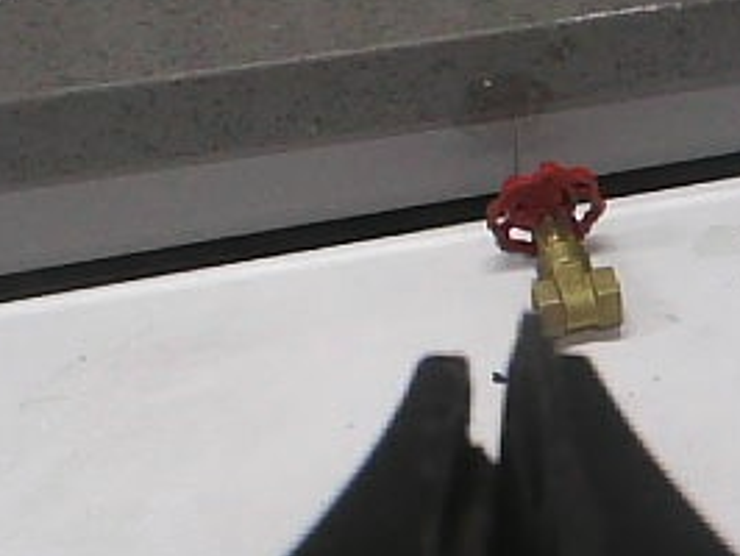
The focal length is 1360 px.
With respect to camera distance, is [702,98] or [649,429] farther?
[702,98]

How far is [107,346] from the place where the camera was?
1.940 ft

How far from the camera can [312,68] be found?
0.582m

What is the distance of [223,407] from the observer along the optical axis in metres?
0.548

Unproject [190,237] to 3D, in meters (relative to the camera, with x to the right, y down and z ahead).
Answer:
(-0.081, -0.019, 0.631)

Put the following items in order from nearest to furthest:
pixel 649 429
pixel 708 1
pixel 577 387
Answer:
1. pixel 577 387
2. pixel 649 429
3. pixel 708 1

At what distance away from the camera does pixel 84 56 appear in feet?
1.982

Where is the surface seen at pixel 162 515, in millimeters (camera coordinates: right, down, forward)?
(-72, 83, 504)

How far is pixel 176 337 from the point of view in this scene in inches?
23.18

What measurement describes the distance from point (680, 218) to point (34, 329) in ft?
0.945

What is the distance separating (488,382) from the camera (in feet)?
1.760

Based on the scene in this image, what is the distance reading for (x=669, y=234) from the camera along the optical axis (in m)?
0.608

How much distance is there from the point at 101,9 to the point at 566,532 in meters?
0.589

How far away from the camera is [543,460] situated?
0.103m

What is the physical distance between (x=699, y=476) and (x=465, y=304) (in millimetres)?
139

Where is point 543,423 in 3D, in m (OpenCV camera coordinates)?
(0.014, 0.012, 0.109)

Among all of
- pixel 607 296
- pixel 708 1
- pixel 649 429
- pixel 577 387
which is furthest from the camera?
pixel 708 1

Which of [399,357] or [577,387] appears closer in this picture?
[577,387]

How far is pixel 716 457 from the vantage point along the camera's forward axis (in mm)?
488

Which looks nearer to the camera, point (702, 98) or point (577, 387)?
point (577, 387)

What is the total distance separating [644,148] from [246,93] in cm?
18.8

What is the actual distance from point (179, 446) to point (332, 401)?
0.059 meters
